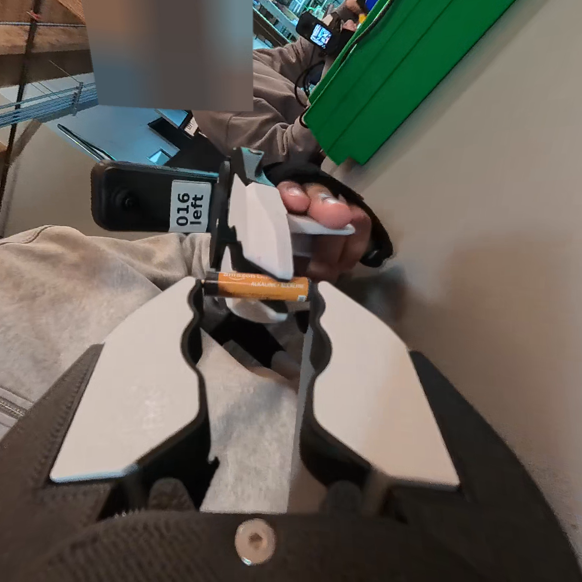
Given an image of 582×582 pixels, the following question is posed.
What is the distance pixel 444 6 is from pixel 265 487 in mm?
487

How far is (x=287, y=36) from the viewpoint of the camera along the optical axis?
5061 mm

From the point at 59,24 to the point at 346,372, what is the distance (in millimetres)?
5420

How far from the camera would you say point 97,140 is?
4.15 m

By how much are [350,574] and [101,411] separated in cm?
5.5

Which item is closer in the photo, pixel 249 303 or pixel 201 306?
pixel 201 306

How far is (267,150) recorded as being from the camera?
1004 millimetres

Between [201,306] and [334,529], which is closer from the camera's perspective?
[334,529]

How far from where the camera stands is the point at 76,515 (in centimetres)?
5.2

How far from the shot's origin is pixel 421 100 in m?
0.43

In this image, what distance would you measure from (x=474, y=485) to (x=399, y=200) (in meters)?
0.29

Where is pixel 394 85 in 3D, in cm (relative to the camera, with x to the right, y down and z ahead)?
(11.5, -23.5, 42.1)

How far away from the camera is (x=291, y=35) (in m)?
5.13

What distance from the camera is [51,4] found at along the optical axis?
356.2cm

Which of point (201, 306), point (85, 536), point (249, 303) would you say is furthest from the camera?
point (249, 303)

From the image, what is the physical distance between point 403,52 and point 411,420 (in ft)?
1.46

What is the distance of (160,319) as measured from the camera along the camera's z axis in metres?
0.10

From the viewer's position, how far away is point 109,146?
4240 millimetres

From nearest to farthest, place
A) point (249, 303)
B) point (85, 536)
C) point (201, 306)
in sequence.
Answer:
point (85, 536), point (201, 306), point (249, 303)

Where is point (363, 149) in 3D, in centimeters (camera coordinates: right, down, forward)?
(8.8, -18.1, 46.2)

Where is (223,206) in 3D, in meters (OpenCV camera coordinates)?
(-0.043, -0.052, 0.212)

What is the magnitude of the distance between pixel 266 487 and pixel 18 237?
1.238ft
